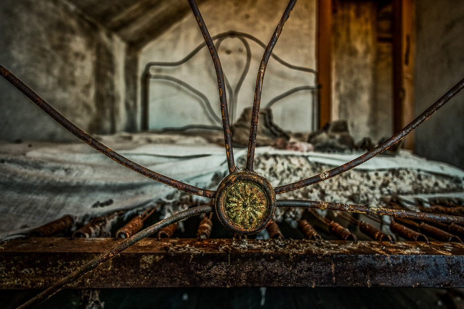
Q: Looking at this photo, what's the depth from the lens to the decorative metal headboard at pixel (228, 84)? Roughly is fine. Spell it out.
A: two hundred thirty-nine centimetres
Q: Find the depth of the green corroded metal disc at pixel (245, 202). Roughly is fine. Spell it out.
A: forty-four centimetres
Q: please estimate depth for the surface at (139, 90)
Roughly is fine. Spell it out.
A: two hundred thirty-eight centimetres
